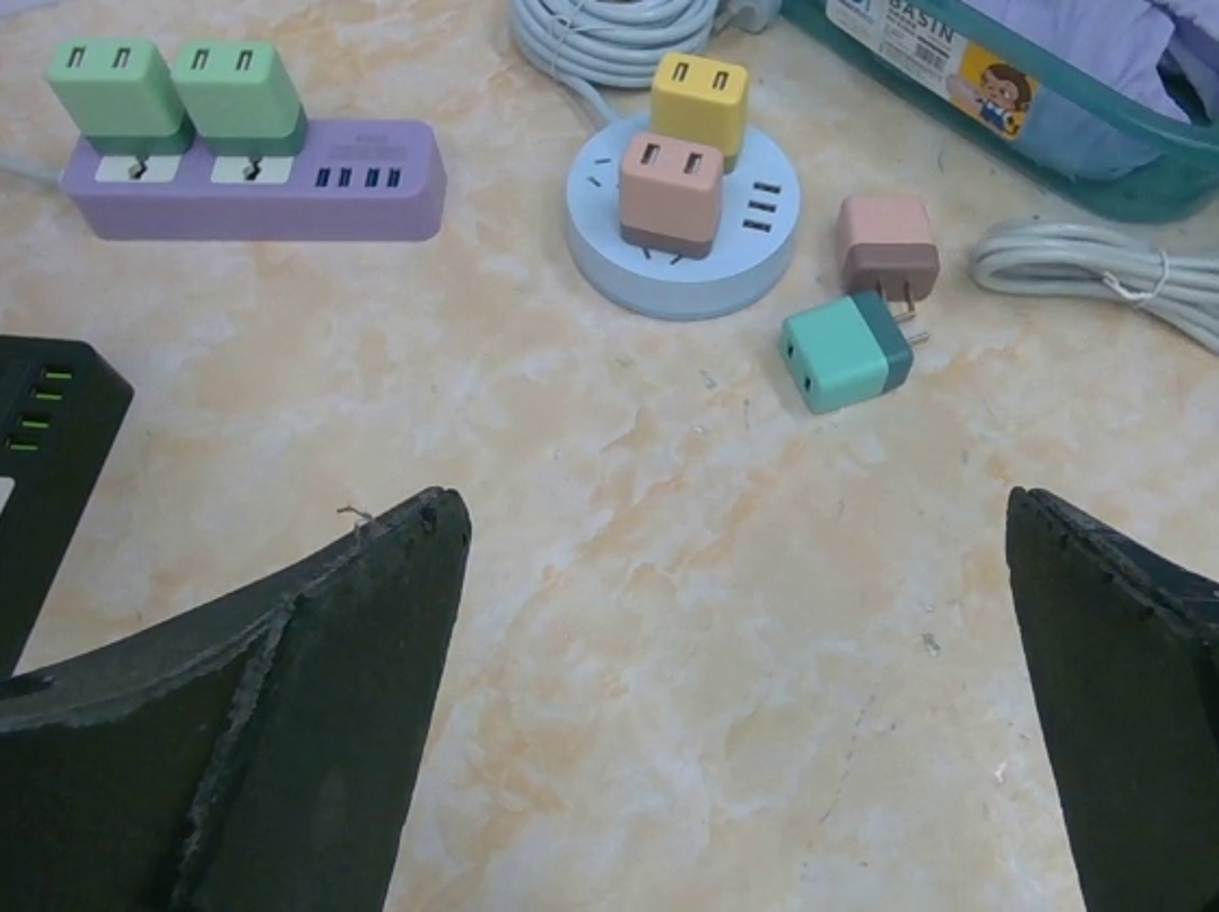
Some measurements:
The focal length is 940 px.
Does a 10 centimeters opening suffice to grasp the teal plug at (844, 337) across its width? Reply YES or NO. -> YES.
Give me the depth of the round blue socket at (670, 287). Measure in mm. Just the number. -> 409
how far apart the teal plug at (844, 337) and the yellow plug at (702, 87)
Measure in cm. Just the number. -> 12.4
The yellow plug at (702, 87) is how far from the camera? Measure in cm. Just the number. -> 40.4
